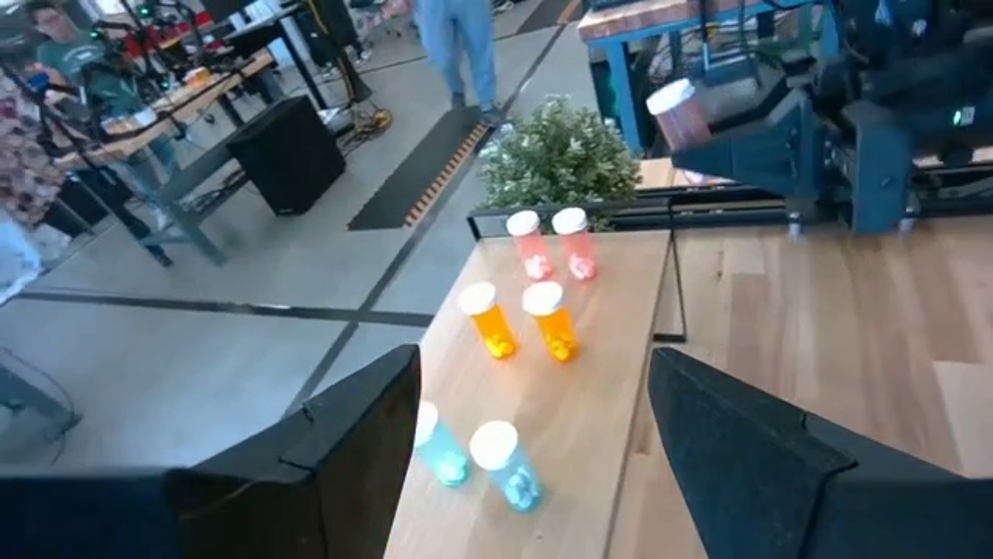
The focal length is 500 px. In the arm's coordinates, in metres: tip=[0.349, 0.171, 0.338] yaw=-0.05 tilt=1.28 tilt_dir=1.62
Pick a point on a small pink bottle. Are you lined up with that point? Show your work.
Small pink bottle: at (570, 224)
Spot straight below the gripper: below the picture
Gap right in the picture ~ 0.001 m
Gap up in the picture ~ 0.277 m
Picture right, in the arm's axes = (cos(yaw), sin(yaw)) = (cos(-0.05), sin(-0.05)) = (0.999, -0.050)
Picture up, in the arm's axes = (-sin(yaw), cos(yaw)) = (0.050, 0.999)
Move = gap right * picture right + gap up * picture up = 0.001 * (0.999, -0.050) + 0.277 * (0.050, 0.999) = (0.015, 0.277) m
Target = tip + move = (0.349, 0.171) + (0.015, 0.277) = (0.364, 0.448) m
Length of the move = sqrt(0.015**2 + 0.277**2) = 0.277 m
Lined up (within 0.02 m)? 0.277 >= 0.02, so no
